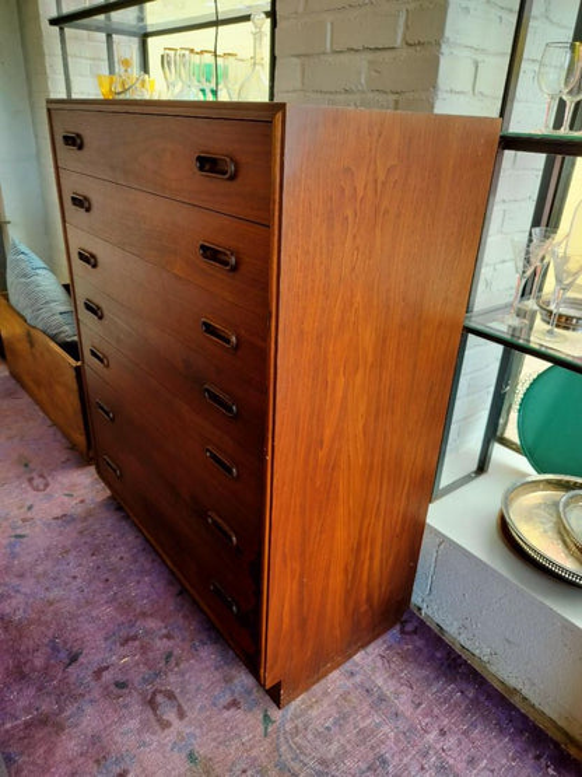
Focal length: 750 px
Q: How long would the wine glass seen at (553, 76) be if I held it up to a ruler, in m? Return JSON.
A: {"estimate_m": 0.18}
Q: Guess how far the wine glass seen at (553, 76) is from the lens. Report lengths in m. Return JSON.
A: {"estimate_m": 1.50}
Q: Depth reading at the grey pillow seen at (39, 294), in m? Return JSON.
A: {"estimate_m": 2.63}
